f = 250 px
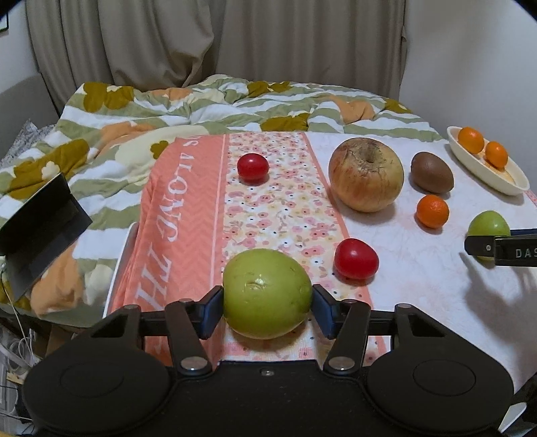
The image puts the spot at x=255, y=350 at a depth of 0.15 metres.
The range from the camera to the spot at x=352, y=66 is 1.22 metres.
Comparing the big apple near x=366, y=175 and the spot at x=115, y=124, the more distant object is the spot at x=115, y=124.
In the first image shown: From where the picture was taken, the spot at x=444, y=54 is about 0.73 metres away.
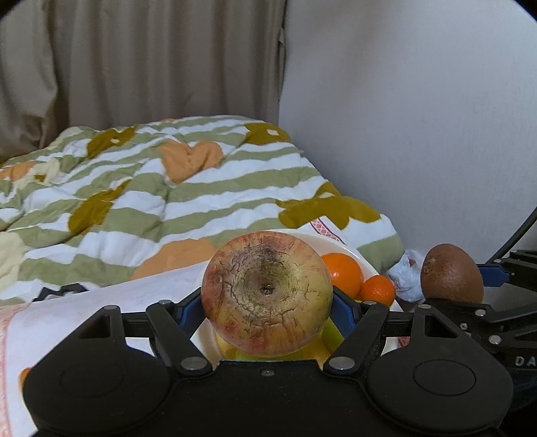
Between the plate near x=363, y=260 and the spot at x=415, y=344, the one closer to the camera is the spot at x=415, y=344.
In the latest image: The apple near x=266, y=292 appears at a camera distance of 0.11 metres.
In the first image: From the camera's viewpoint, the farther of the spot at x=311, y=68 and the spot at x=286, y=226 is the spot at x=311, y=68.
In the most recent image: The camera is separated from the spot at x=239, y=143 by 0.86 metres.
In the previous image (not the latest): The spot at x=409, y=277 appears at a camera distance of 0.18 metres.
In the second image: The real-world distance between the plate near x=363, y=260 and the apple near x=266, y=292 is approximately 0.19 metres.
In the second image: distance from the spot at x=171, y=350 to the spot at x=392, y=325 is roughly 0.08 metres
